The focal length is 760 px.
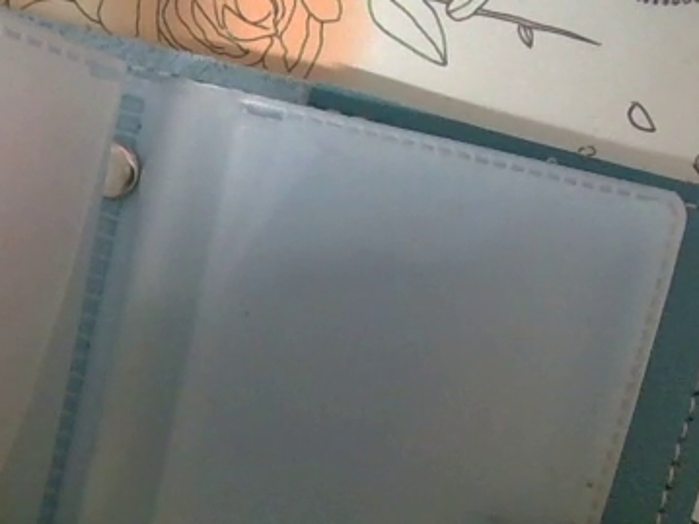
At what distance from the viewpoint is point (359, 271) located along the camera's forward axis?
3.37 inches

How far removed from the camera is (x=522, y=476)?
0.299 feet

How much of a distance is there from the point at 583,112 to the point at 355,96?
28 mm

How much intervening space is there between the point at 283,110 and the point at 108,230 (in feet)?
0.081

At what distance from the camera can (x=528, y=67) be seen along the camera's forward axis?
0.313 ft

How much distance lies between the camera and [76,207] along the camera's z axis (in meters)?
0.087

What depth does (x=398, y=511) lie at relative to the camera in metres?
0.089

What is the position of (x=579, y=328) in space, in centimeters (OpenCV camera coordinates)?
(2.6, 0.8, 9.0)

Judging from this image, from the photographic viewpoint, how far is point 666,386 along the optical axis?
0.308 feet

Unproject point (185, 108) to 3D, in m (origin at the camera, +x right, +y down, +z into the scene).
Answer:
(-0.019, -0.017, 0.085)

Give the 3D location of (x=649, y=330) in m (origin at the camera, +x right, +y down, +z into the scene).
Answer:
(0.035, 0.008, 0.092)

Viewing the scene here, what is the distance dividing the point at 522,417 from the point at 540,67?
4.2cm

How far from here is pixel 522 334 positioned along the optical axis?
89 millimetres

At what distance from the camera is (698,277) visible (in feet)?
0.308

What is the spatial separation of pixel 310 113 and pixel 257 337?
2.5cm

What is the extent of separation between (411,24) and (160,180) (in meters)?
0.036

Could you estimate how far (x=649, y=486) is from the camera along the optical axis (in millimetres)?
95
